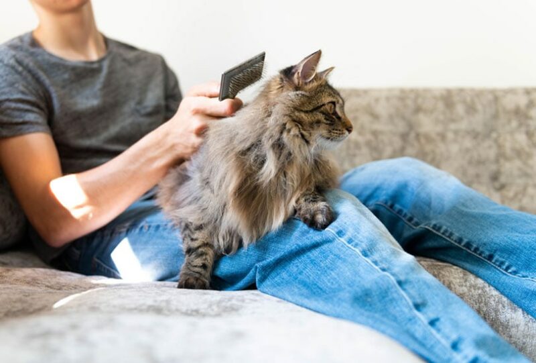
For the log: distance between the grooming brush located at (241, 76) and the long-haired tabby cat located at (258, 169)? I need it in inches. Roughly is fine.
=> 6 in
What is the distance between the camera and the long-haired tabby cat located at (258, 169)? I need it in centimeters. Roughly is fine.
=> 113 cm
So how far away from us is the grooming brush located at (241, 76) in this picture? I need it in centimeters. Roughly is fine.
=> 111 cm
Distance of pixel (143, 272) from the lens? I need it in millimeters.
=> 1232 mm
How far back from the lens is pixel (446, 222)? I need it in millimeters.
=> 1220 mm
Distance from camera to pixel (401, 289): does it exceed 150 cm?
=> no
